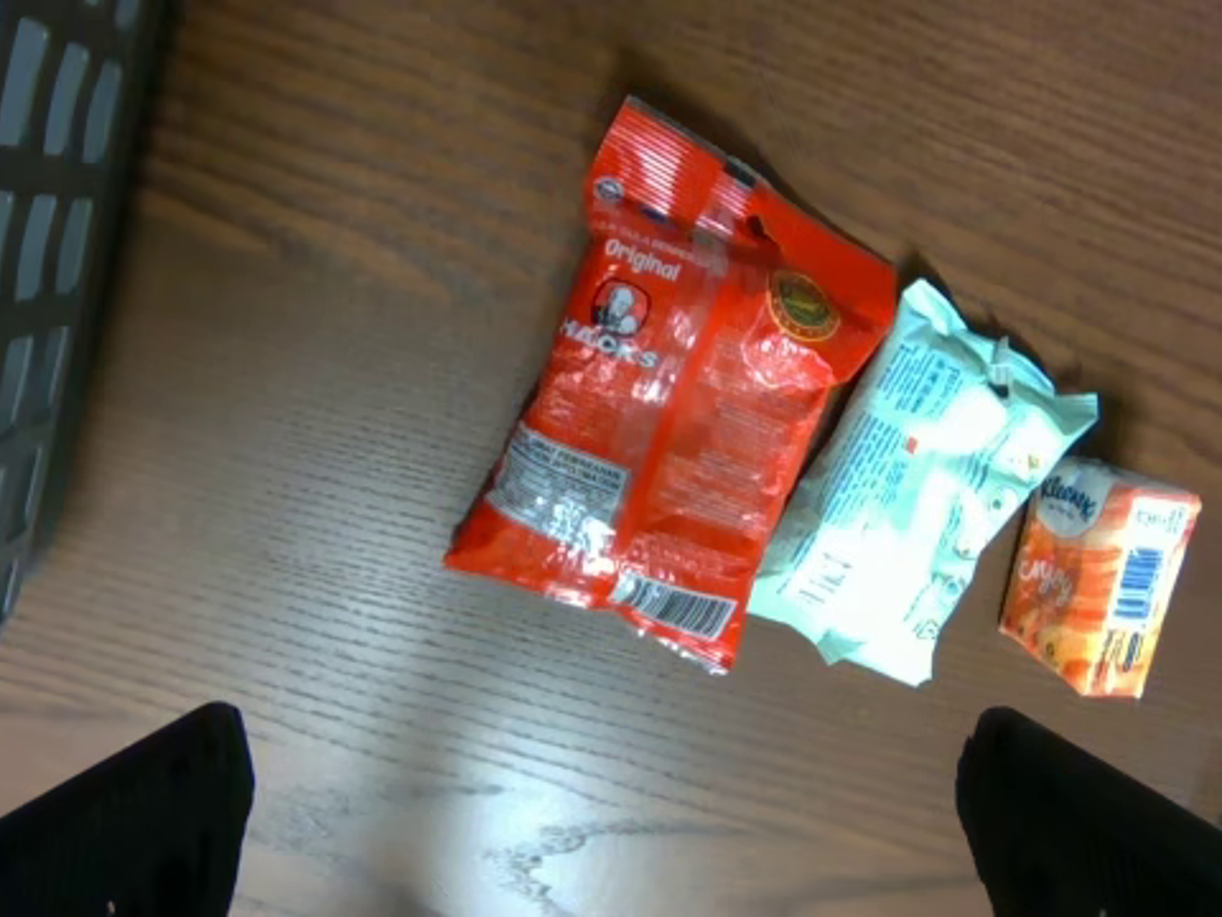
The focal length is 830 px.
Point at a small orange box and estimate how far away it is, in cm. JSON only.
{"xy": [1098, 587], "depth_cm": 27.5}
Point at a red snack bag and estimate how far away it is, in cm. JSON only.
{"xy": [668, 383], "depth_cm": 26.4}
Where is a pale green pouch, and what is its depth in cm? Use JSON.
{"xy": [927, 520], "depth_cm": 28.6}
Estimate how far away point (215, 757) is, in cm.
8.9
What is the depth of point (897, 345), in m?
0.28
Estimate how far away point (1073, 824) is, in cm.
7.4
